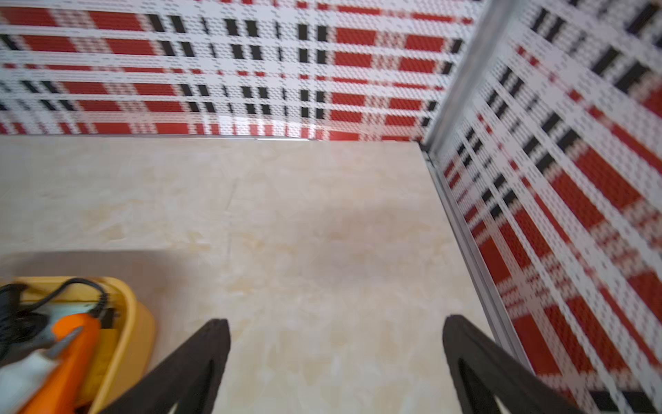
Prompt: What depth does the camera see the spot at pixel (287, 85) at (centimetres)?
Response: Close to 43.9 centimetres.

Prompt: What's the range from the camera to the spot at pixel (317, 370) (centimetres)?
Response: Approximately 26.7 centimetres.

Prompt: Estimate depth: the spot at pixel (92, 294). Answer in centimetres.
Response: The camera is 26.1 centimetres from the spot at pixel (92, 294).

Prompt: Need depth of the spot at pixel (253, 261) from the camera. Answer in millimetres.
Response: I'd estimate 335 millimetres.

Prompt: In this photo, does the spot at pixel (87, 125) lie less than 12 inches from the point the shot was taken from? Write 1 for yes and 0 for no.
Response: 0

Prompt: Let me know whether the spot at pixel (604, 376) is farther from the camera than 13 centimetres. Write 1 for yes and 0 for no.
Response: 1

